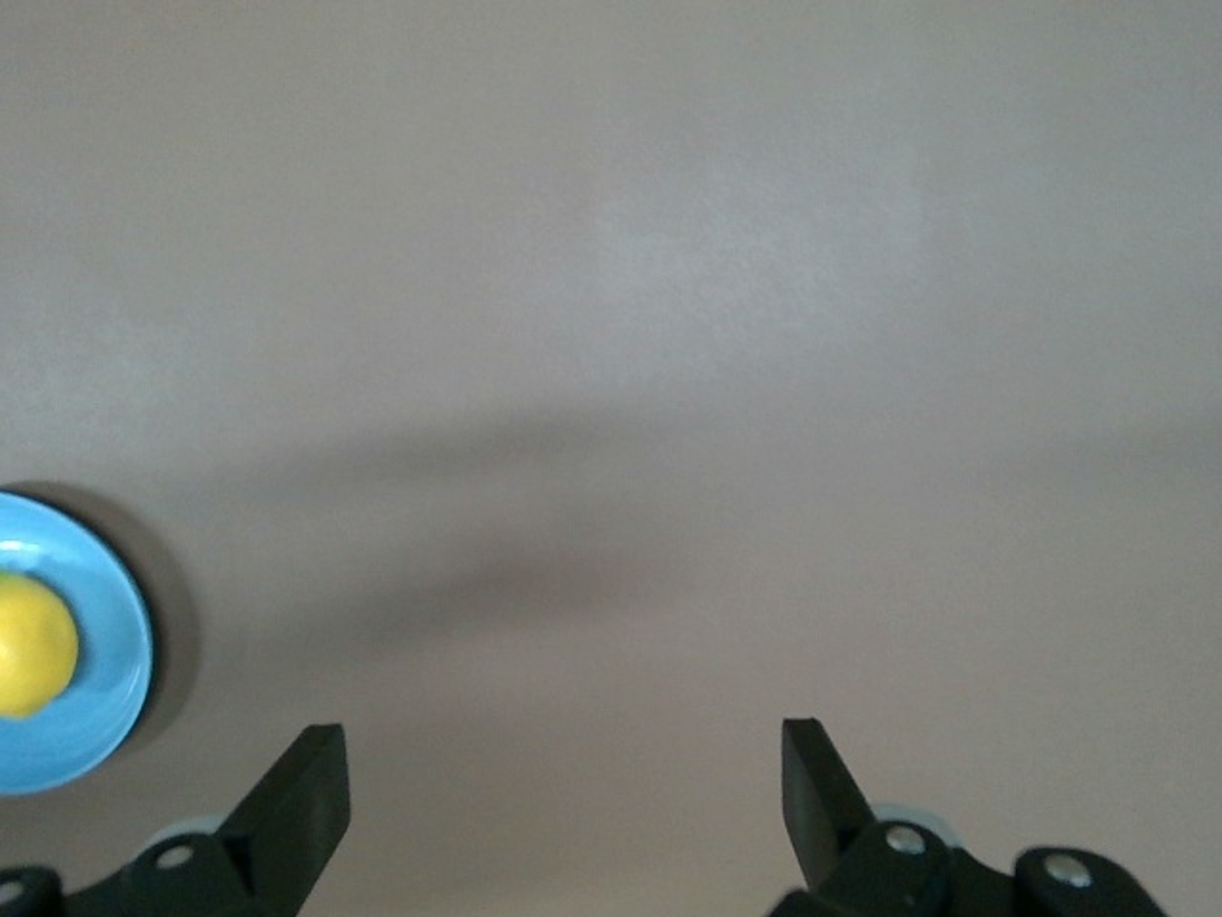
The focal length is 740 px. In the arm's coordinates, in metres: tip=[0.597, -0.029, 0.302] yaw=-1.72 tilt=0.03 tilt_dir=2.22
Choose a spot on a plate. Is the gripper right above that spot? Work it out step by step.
Plate: at (115, 660)
Going straight down, the gripper lands at: (603, 490)
Gap right in the picture ≈ -0.320 m
Gap up in the picture ≈ -0.107 m
Picture right, in the arm's axes = (cos(yaw), sin(yaw)) = (cos(-1.72), sin(-1.72)) = (-0.149, -0.989)
Picture up, in the arm's axes = (-sin(yaw), cos(yaw)) = (0.989, -0.149)
Move = gap right · picture right + gap up · picture up = -0.320 · (-0.149, -0.989) + (-0.107) · (0.989, -0.149) = (-0.058, 0.332) m
New position = tip + move = (0.597, -0.029) + (-0.058, 0.332) = (0.539, 0.303) m
Length of the move = √((-0.058)² + 0.332²) = 0.337 m
Lined up (within 0.02 m)? 0.337 ≥ 0.02, so no
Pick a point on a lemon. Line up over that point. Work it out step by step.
Lemon: at (33, 652)
Going straight down, the gripper lands at: (603, 490)
Gap right in the picture ≈ -0.338 m
Gap up in the picture ≈ -0.085 m
Picture right, in the arm's axes = (cos(yaw), sin(yaw)) = (cos(-1.72), sin(-1.72)) = (-0.149, -0.989)
Picture up, in the arm's axes = (-sin(yaw), cos(yaw)) = (0.989, -0.149)
Move = gap right · picture right + gap up · picture up = -0.338 · (-0.149, -0.989) + (-0.085) · (0.989, -0.149) = (-0.034, 0.347) m
New position = tip + move = (0.597, -0.029) + (-0.034, 0.347) = (0.563, 0.318) m
Length of the move = √((-0.034)² + 0.347²) = 0.349 m
Lined up already (within 0.02 m)? 0.349 ≥ 0.02, so no
